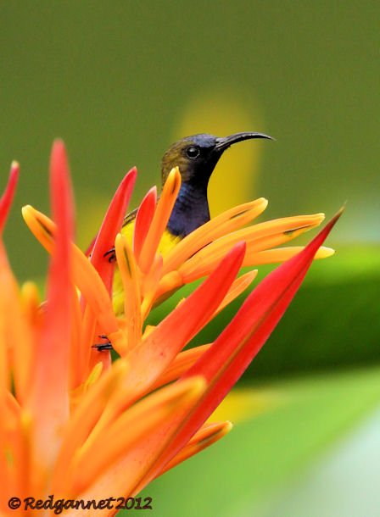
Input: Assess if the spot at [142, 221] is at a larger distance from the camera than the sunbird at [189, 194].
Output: no
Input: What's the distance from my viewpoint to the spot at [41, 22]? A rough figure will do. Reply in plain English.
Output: Somewhere near 14 inches.
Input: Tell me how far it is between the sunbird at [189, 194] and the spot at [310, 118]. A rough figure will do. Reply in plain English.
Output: It comes to 2 inches.
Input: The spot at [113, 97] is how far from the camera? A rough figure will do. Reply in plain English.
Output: 14 inches, roughly.
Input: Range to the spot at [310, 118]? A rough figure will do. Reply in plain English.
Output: 14 inches, roughly.
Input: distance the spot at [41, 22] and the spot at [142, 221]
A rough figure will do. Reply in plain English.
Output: Approximately 6 inches.
